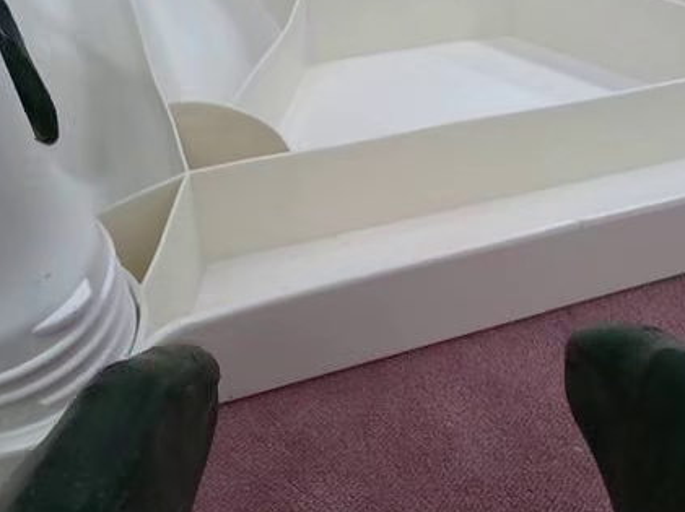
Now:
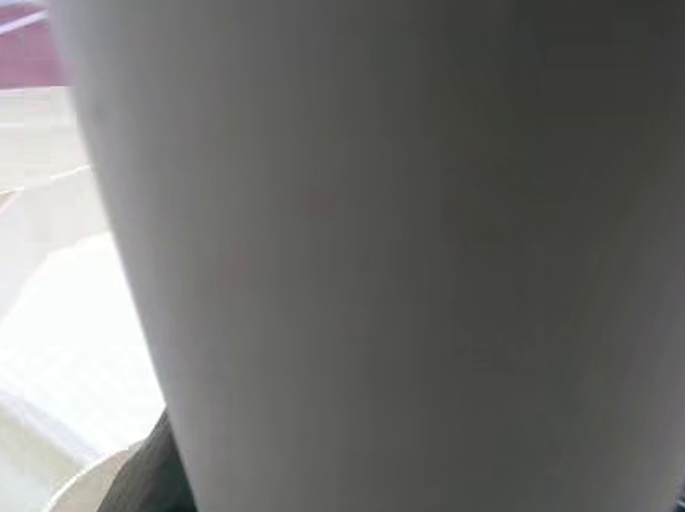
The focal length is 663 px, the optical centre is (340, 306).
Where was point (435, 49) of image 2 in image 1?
out of view
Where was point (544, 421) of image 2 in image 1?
out of view
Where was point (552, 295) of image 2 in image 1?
out of view
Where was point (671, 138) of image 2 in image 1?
out of view
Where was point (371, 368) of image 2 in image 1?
out of view
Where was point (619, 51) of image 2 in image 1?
out of view
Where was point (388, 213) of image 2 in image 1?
out of view
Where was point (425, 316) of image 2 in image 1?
out of view
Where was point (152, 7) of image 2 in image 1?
out of view
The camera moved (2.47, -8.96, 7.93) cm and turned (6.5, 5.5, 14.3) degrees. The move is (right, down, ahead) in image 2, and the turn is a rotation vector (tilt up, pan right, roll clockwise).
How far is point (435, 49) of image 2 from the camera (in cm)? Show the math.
In image 1: out of view, so can't triangulate
Estimated depth: about 4.5 cm
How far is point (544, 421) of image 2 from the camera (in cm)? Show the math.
In image 1: out of view, so can't triangulate
Estimated depth: about 5.9 cm
